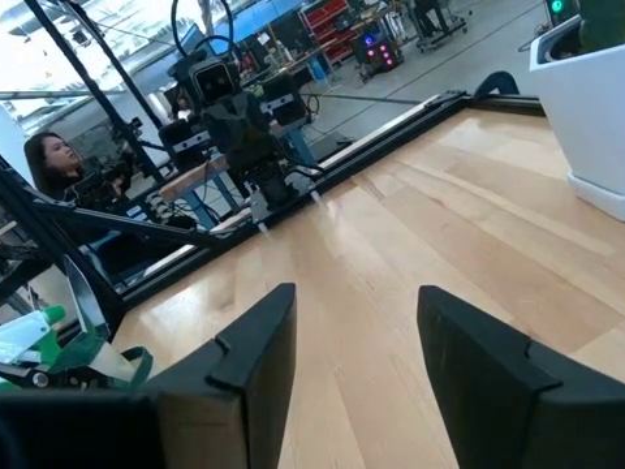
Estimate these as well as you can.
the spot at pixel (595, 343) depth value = 25.2 cm
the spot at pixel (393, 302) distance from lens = 38.8 cm
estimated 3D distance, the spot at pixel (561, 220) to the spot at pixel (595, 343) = 14.0 cm
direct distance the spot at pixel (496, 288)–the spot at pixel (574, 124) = 13.7 cm
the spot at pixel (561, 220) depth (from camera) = 35.9 cm
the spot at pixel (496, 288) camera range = 33.4 cm
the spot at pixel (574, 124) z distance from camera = 31.0 cm
